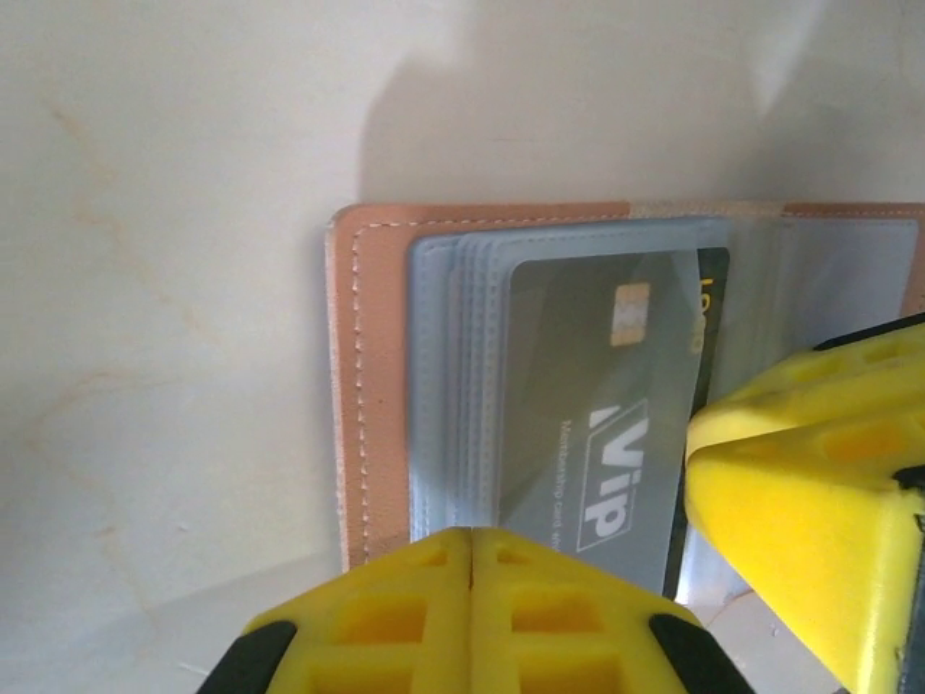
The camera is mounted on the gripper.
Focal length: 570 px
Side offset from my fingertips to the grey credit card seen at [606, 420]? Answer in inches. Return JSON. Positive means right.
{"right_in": 1.0}
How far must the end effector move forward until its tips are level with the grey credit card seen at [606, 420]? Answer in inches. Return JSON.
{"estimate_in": 0.7}
